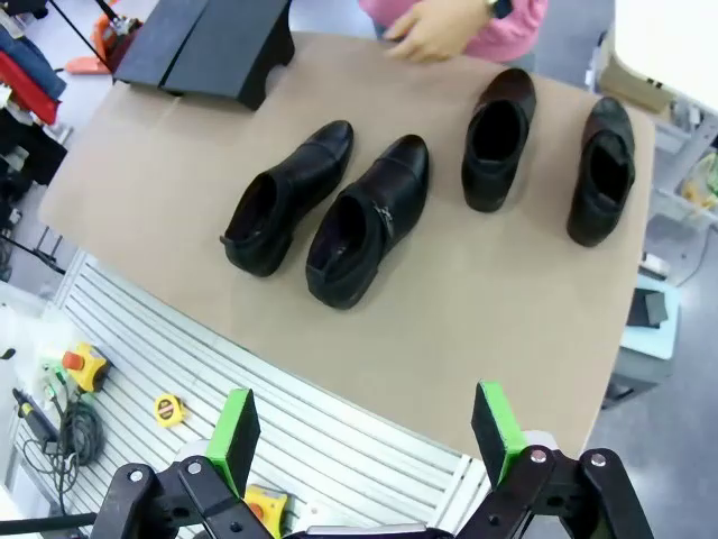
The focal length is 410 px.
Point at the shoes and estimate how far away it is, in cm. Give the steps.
Pixel: (370, 219)
Opposite edges: (339, 195), (399, 240)
Size in pixels = √((399 − 339)² + (240 − 195)²) = 75 px
Real size ≈ 9.5 cm
Depth = focal length × real size / size in pixels = 410 × 9.5 / 75 = 51.9 cm
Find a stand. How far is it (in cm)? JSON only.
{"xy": [206, 39], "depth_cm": 67.3}
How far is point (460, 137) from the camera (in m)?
0.583
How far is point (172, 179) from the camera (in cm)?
68.3
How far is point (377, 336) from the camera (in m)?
0.519
